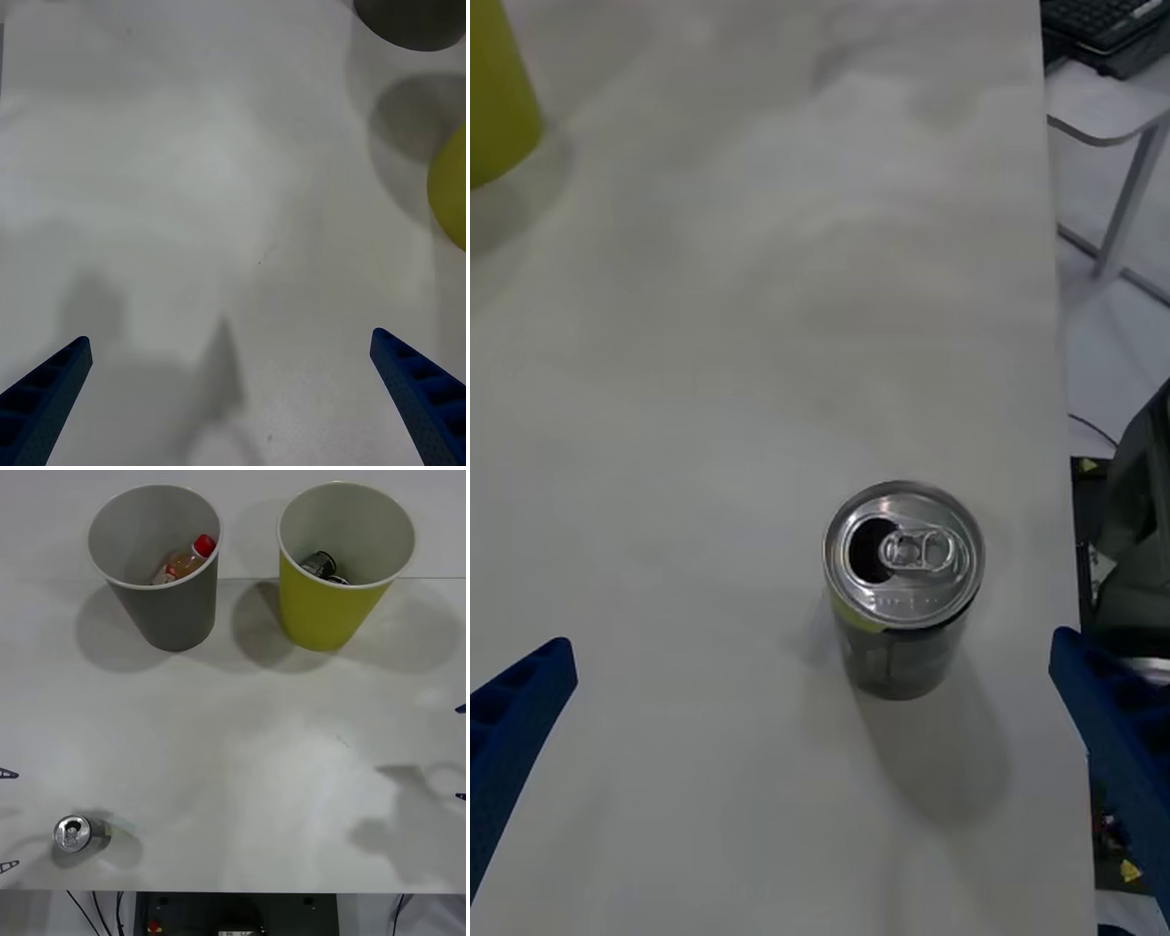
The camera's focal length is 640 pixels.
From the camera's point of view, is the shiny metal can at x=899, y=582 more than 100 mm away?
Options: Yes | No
Yes
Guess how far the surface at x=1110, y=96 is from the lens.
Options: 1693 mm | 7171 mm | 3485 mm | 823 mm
823 mm
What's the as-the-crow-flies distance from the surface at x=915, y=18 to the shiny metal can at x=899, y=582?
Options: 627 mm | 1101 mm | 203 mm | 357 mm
627 mm
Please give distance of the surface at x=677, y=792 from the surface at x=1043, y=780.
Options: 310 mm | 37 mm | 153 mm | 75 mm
153 mm
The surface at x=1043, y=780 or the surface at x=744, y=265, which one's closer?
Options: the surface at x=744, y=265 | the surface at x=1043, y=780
the surface at x=1043, y=780
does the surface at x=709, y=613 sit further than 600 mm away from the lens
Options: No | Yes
No
